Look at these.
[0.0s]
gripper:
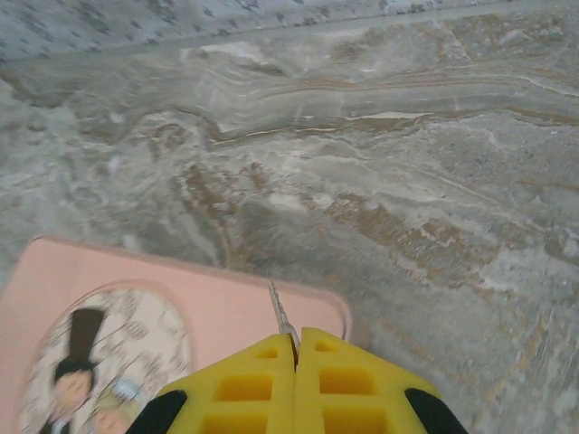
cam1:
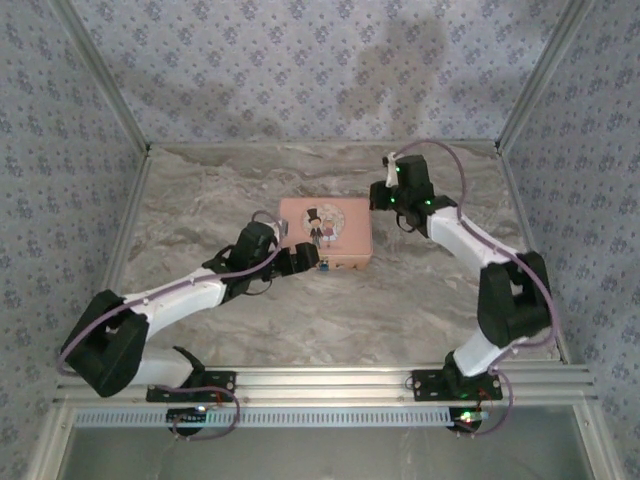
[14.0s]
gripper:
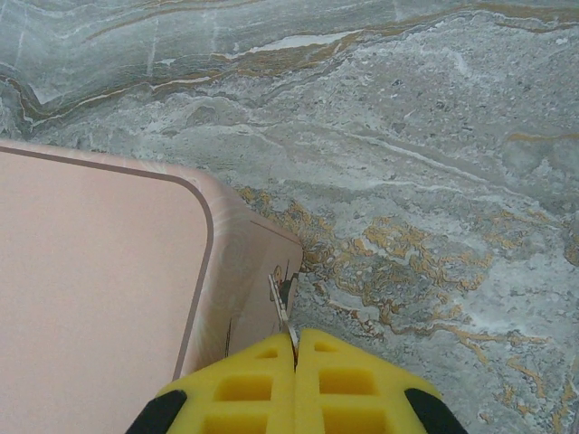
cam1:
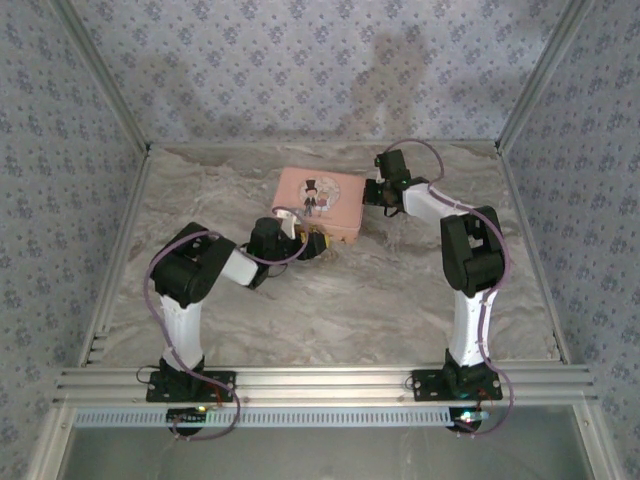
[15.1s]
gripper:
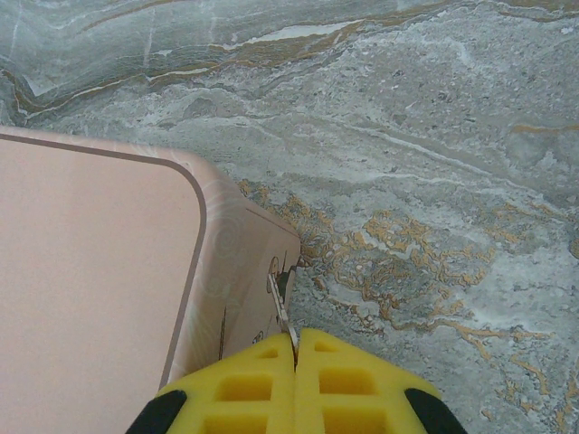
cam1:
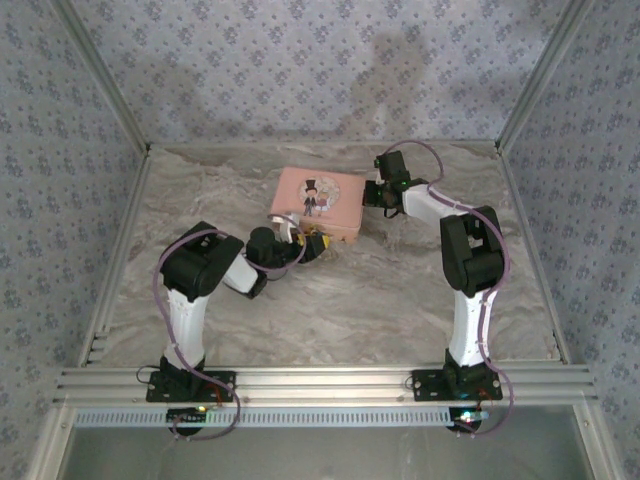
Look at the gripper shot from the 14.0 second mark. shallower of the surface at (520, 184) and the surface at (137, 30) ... the surface at (520, 184)
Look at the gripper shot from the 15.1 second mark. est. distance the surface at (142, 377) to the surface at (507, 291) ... 127 millimetres
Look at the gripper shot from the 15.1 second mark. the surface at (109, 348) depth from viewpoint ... 81 millimetres
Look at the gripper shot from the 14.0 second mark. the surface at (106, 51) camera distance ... 213 millimetres
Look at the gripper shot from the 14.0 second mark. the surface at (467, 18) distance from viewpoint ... 159 millimetres
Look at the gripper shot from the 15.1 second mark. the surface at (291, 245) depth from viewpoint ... 141 millimetres
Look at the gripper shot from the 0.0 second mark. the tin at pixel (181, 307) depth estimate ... 192 millimetres
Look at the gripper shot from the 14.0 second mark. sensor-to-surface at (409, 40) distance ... 164 millimetres
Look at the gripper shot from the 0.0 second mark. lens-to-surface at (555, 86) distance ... 263 millimetres
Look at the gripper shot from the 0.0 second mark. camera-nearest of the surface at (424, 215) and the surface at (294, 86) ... the surface at (424, 215)
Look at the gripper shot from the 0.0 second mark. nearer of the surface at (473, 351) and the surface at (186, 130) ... the surface at (473, 351)
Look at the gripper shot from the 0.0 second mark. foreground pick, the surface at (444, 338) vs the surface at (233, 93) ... the surface at (444, 338)
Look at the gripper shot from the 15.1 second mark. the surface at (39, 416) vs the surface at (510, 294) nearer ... the surface at (39, 416)
